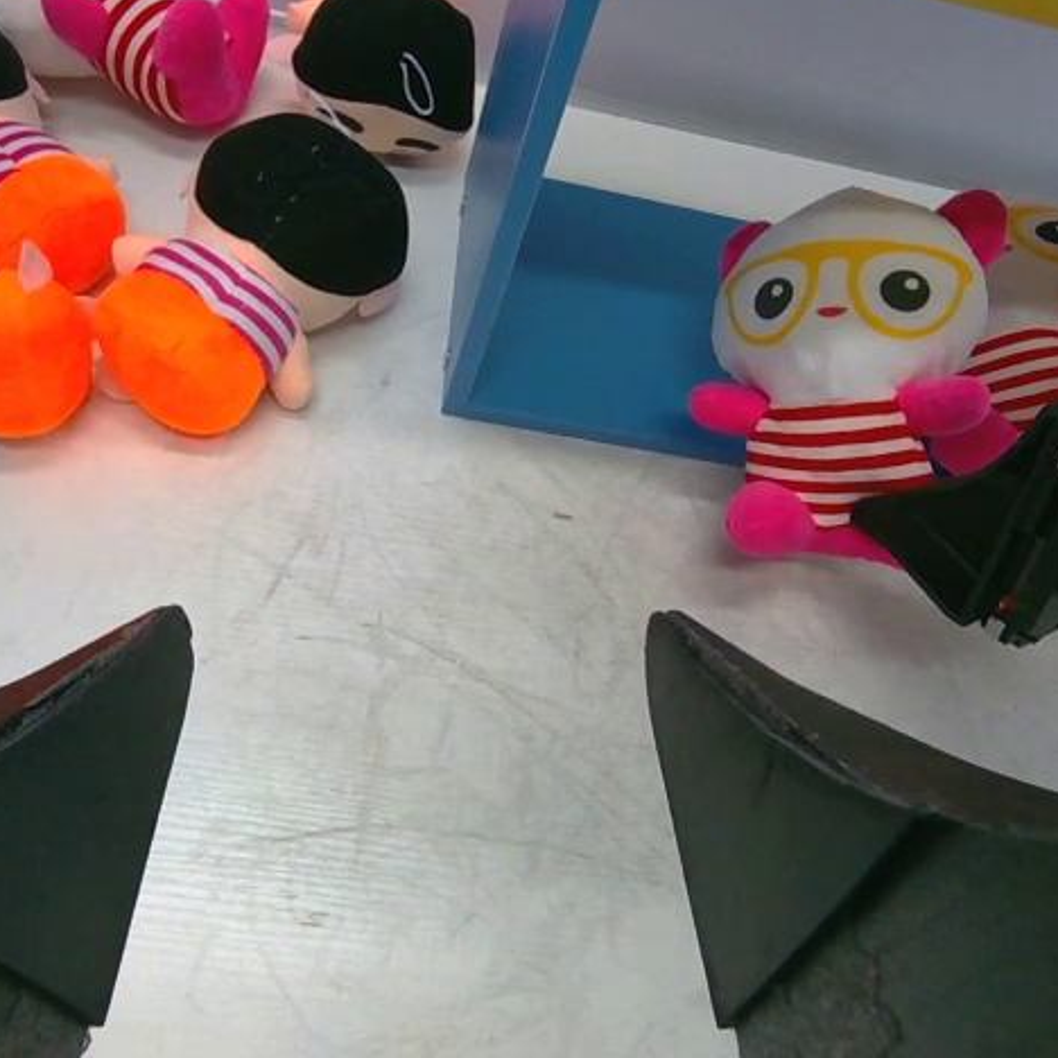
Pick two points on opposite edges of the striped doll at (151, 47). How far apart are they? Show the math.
Real size: about 11.4 cm
Opposite edges: (62, 40), (260, 57)
Size in the image = sqrt((260 - 62)^2 + (57 - 40)^2) = 199 px
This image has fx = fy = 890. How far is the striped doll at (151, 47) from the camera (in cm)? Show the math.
Depth = focal length * real size / size in the image = 890 * 11.4 / 199 = 51.0 cm
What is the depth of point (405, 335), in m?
0.514
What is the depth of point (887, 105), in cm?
67.4
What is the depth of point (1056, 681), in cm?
48.0
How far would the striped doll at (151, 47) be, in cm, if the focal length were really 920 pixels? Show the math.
Depth = focal length * real size / size in the image = 920 * 11.4 / 199 = 52.7 cm
